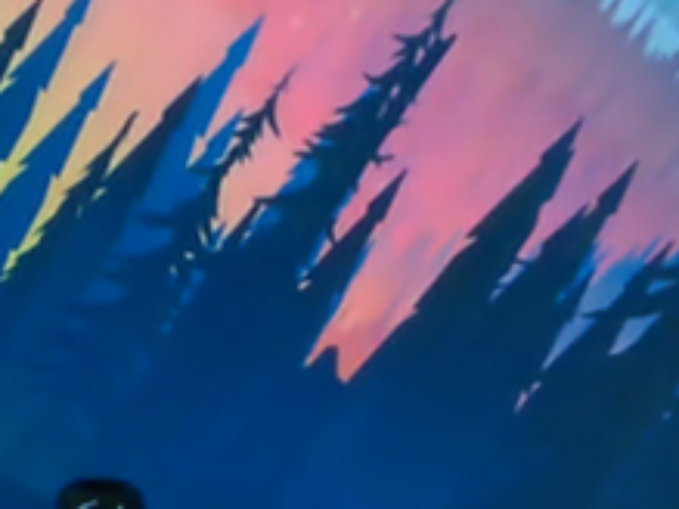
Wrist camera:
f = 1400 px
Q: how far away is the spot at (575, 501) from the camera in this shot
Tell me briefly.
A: Its depth is about 44.3 cm.
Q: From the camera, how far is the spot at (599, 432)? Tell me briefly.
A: The spot at (599, 432) sits about 44.2 cm away.
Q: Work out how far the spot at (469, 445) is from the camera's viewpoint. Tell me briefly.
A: About 43.4 cm from the camera.
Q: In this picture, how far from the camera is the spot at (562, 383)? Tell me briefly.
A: Its depth is about 43.8 cm.
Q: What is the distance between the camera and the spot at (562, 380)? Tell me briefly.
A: Roughly 43.8 cm from the viewpoint.
